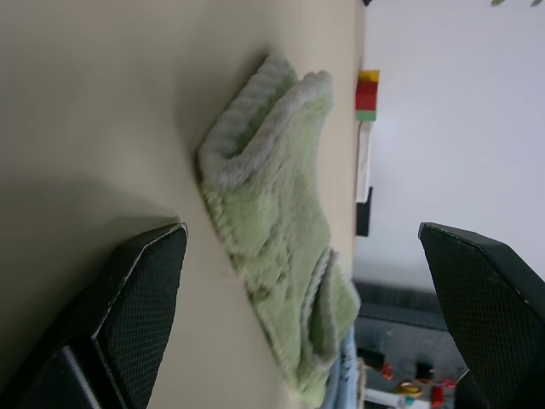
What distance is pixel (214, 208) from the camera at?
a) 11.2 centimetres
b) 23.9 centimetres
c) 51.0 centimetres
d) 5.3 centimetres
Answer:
a) 11.2 centimetres
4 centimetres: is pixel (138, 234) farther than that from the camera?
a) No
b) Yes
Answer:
b) Yes
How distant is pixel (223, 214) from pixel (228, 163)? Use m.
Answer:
0.018 metres.
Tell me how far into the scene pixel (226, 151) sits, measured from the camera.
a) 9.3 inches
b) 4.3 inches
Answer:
b) 4.3 inches
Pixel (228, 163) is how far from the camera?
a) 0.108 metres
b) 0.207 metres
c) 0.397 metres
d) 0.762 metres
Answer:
a) 0.108 metres
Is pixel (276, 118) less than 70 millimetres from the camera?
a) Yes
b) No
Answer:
b) No
